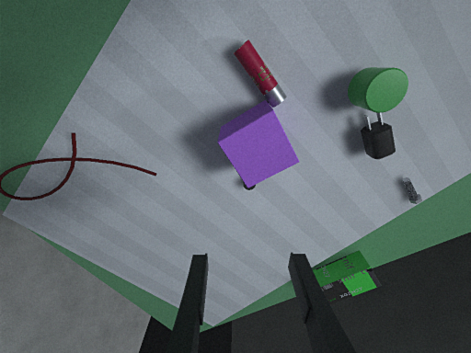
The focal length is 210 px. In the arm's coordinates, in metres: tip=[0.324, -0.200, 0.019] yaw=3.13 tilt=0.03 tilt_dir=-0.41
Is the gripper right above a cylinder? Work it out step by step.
Cylinder: at (378, 88)
Spot straight below the gripper: (242, 163)
Gap right in the picture ≈ 0.123 m
Gap up in the picture ≈ 0.067 m
Picture right, in the arm's axes = (cos(yaw), sin(yaw)) = (cos(3.13), sin(3.13)) = (-1.000, 0.012)
Picture up, in the arm's axes = (-sin(yaw), cos(yaw)) = (-0.012, -1.000)
Move = gap right × picture right + gap up × picture up = 0.123 × (-1.000, 0.012) + 0.067 × (-0.012, -1.000) = (-0.124, -0.066) m
New position = tip + move = (0.324, -0.200) + (-0.124, -0.066) = (0.200, -0.266) m
Distance to move = √((-0.124)² + (-0.066)²) = 0.140 m
Lined up (within 0.02 m)? 0.140 ≥ 0.02, so no
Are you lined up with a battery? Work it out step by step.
Battery: at (259, 74)
Spot straight below the gripper: (242, 163)
Gap right in the picture ≈ 0.016 m
Gap up in the picture ≈ 0.077 m
Picture right, in the arm's axes = (cos(yaw), sin(yaw)) = (cos(3.13), sin(3.13)) = (-1.000, 0.012)
Picture up, in the arm's axes = (-sin(yaw), cos(yaw)) = (-0.012, -1.000)
Move = gap right × picture right + gap up × picture up = 0.016 × (-1.000, 0.012) + 0.077 × (-0.012, -1.000) = (-0.017, -0.077) m
New position = tip + move = (0.324, -0.200) + (-0.017, -0.077) = (0.307, -0.277) m
Distance to move = √((-0.017)² + (-0.077)²) = 0.079 m
Lined up (within 0.02 m)? 0.079 ≥ 0.02, so no
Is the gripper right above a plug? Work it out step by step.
Plug: at (378, 138)
Spot straight below the gripper: (242, 163)
Gap right in the picture ≈ 0.145 m
Gap up in the picture ≈ 0.018 m
Picture right, in the arm's axes = (cos(yaw), sin(yaw)) = (cos(3.13), sin(3.13)) = (-1.000, 0.012)
Picture up, in the arm's axes = (-sin(yaw), cos(yaw)) = (-0.012, -1.000)
Move = gap right × picture right + gap up × picture up = 0.145 × (-1.000, 0.012) + 0.018 × (-0.012, -1.000) = (-0.145, -0.016) m
New position = tip + move = (0.324, -0.200) + (-0.145, -0.016) = (0.179, -0.216) m
Distance to move = √((-0.145)² + (-0.016)²) = 0.146 m
Lined up (within 0.02 m)? 0.146 ≥ 0.02, so no
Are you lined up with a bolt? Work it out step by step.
Bolt: at (411, 191)
Spot straight below the gripper: (242, 163)
Gap right in the picture ≈ 0.223 m
Gap up in the picture ≈ -0.057 m
Picture right, in the arm's axes = (cos(yaw), sin(yaw)) = (cos(3.13), sin(3.13)) = (-1.000, 0.012)
Picture up, in the arm's axes = (-sin(yaw), cos(yaw)) = (-0.012, -1.000)
Move = gap right × picture right + gap up × picture up = 0.223 × (-1.000, 0.012) + (-0.057) × (-0.012, -1.000) = (-0.222, 0.060) m
New position = tip + move = (0.324, -0.200) + (-0.222, 0.060) = (0.102, -0.140) m
Distance to move = √((-0.222)² + 0.060²) = 0.230 m
Lined up (within 0.02 m)? 0.230 ≥ 0.02, so no
